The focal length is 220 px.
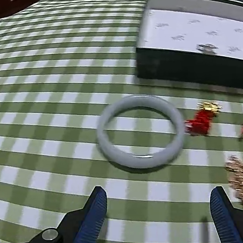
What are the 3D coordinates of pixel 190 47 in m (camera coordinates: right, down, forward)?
(0.084, -0.094, 0.258)

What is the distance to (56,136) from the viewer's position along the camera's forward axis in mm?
179

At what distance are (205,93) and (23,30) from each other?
0.312 m

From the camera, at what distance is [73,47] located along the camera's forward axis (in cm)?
27.1

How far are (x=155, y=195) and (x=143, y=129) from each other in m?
0.057

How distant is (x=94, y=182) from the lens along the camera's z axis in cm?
15.0

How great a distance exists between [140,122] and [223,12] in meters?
0.289

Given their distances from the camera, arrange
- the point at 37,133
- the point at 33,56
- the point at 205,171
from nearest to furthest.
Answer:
the point at 205,171 → the point at 37,133 → the point at 33,56

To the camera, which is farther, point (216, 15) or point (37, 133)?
point (216, 15)

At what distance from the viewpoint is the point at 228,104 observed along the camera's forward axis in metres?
0.192

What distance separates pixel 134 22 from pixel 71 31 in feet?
0.313

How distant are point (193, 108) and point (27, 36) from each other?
276mm

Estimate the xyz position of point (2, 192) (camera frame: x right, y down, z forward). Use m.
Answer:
(-0.094, 0.052, 0.147)

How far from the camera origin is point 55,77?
0.233 metres

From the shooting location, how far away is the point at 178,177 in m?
0.148

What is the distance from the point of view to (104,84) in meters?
0.218

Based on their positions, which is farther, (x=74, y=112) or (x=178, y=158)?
(x=74, y=112)

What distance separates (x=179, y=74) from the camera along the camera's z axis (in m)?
0.209

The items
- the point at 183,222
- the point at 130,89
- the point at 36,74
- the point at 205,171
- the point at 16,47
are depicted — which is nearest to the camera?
the point at 183,222

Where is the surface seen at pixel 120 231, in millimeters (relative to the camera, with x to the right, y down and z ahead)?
(-3, 68, 126)

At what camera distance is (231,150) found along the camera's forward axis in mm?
159

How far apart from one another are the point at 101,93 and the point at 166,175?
0.101 meters

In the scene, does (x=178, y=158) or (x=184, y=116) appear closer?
(x=178, y=158)
